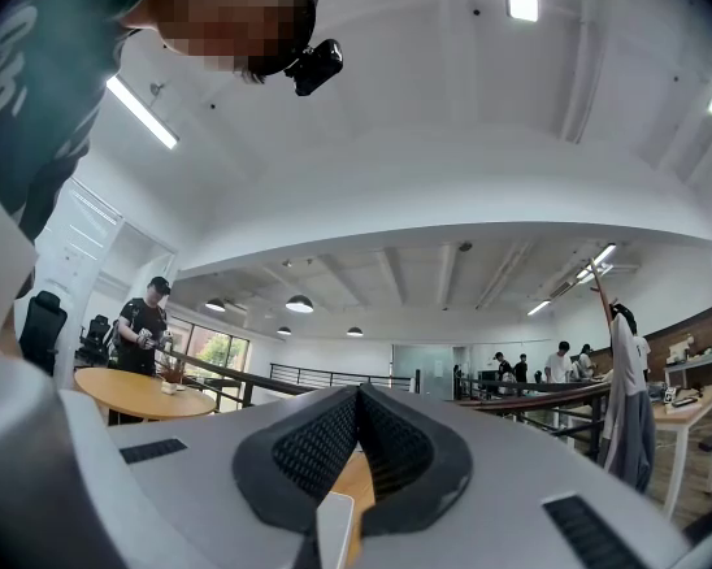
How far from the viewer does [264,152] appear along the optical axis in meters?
2.298

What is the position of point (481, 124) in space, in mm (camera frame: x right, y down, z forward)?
(1391, -1813, 1618)

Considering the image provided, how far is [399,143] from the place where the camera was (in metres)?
1.829

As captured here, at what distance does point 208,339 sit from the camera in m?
5.444

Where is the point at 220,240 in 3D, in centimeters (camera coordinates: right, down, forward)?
(-173.5, -56.1, 221.3)

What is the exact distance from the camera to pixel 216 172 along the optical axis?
2469mm

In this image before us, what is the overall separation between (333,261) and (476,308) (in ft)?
15.175

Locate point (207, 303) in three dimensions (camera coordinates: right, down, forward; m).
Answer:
(-3.635, 0.445, 4.153)

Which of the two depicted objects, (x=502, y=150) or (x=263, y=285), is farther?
(x=263, y=285)

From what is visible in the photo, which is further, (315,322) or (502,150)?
(315,322)

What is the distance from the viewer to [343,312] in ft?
21.898

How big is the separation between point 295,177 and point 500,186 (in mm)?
2143

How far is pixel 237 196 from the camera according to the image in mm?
2559

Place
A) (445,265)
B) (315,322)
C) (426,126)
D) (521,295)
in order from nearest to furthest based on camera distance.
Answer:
1. (426,126)
2. (445,265)
3. (521,295)
4. (315,322)

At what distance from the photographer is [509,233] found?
1191 mm

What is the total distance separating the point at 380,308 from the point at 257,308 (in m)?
3.987

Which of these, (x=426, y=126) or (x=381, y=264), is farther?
(x=381, y=264)

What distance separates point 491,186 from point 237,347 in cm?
781.8

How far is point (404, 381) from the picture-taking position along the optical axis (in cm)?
552.3

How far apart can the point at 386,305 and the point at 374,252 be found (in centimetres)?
269.0

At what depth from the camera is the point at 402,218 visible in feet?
4.593

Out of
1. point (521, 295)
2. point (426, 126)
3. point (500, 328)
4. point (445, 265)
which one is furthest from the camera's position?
point (500, 328)

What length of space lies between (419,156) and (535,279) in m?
4.535
